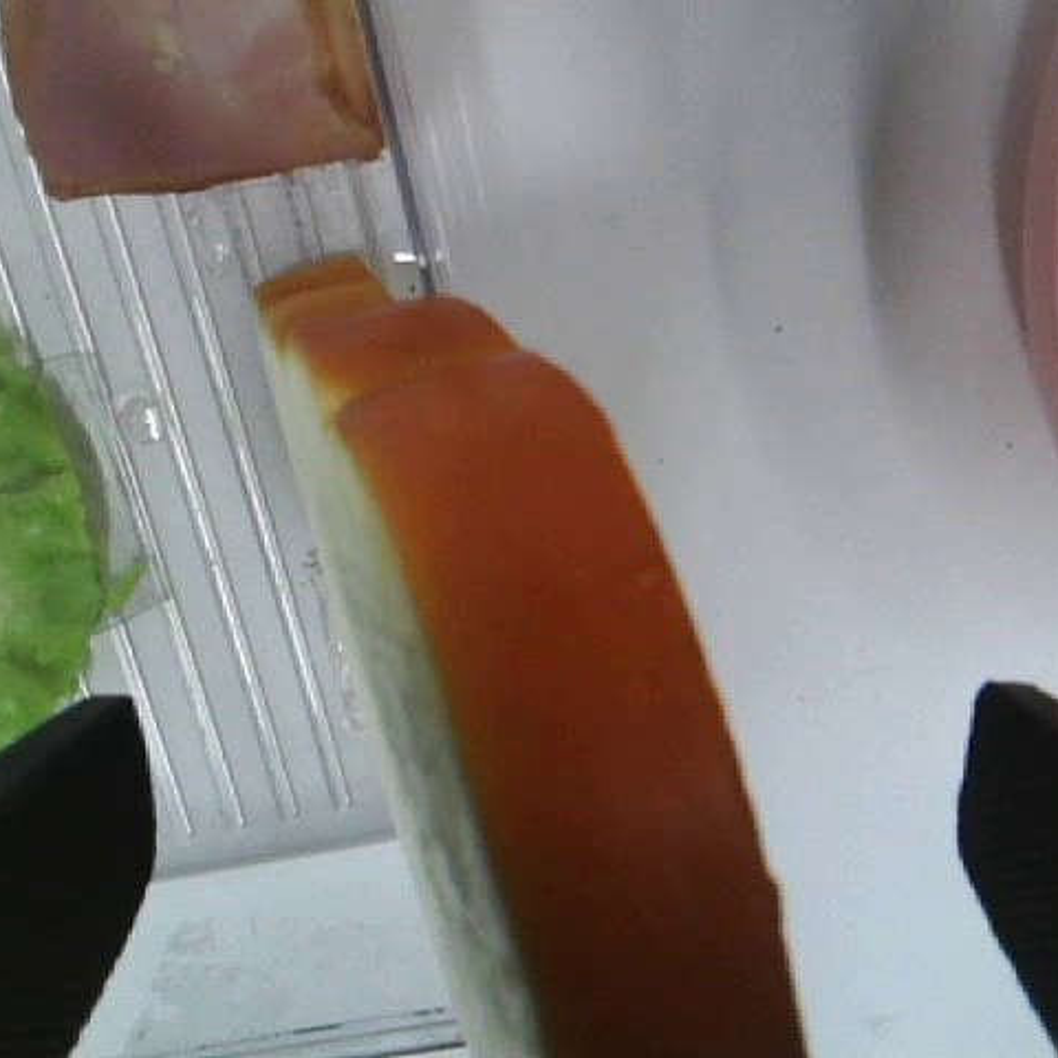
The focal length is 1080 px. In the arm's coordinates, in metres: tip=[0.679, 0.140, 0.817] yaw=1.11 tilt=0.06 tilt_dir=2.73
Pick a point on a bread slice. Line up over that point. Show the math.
Bread slice: pixel (574, 821)
Going straight down, the gripper lands at: (552, 766)
Gap right in the image ≈ 0.000 m
Gap up in the image ≈ 0.025 m (measured in the arm's xy plane; from this camera angle, the point appears below the landing spot)
Image right, in the arm's axes = (cos(yaw), sin(yaw)) = (cos(1.11), sin(1.11)) = (0.445, 0.896)
Image up, in the arm's axes = (-sin(yaw), cos(yaw)) = (-0.896, 0.445)
Move = gap right · image right + gap up · image up = 0.000 · (0.445, 0.896) + 0.025 · (-0.896, 0.445) = (-0.022, 0.011) m
Goal = tip + move = (0.679, 0.140) + (-0.022, 0.011) = (0.657, 0.151) m
Length of the move = √((-0.022)² + 0.011²) = 0.025 m
Lined up before the move (within 0.02 m)? 0.025 ≥ 0.02, so no
